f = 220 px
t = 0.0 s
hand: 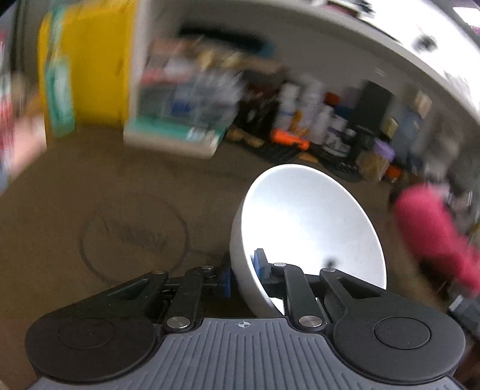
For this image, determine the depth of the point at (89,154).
It's about 0.254 m away.
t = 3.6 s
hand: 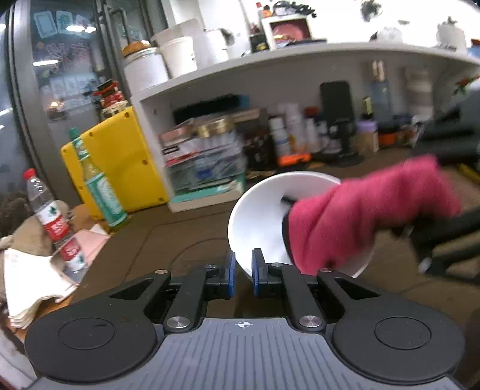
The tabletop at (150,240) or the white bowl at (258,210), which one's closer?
The white bowl is nearer the lens.
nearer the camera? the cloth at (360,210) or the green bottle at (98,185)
The cloth is closest.
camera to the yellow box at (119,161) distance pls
0.417 m or so.
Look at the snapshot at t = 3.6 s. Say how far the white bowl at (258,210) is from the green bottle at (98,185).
Straight line: 0.353 m.
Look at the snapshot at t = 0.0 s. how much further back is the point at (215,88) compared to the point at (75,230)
Something like 0.118 m.
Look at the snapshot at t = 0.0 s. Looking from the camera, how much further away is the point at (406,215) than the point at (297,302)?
0.122 m more distance.
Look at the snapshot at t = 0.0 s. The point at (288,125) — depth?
About 0.403 m from the camera.
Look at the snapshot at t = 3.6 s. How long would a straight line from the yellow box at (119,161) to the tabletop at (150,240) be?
About 0.193 m, straight-line.
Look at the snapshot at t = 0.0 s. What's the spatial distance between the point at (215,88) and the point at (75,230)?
They're about 0.253 m apart.
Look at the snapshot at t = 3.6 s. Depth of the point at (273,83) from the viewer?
It's 0.495 m away.
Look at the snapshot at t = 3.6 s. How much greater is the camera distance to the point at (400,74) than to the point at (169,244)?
Depth difference is 0.101 m.
